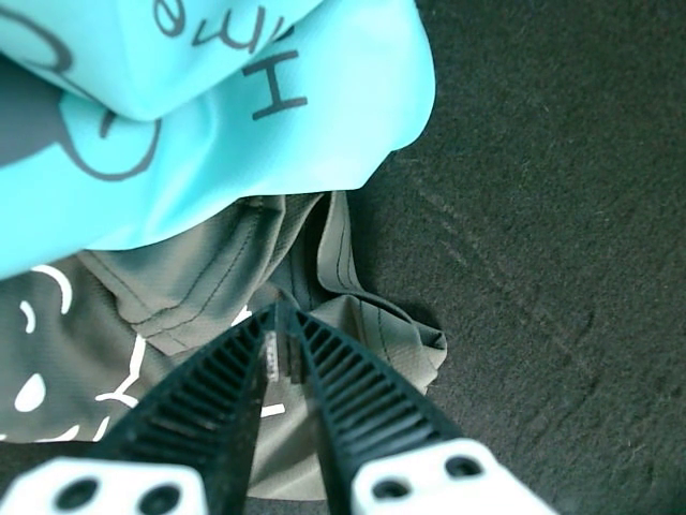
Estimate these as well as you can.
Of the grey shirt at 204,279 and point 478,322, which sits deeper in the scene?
point 478,322
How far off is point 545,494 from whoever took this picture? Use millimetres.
307 mm
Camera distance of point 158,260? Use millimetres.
144 mm
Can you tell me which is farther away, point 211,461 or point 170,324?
point 170,324
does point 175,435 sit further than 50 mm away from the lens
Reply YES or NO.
YES
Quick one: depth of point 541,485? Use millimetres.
304 mm
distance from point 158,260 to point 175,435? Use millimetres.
68 mm
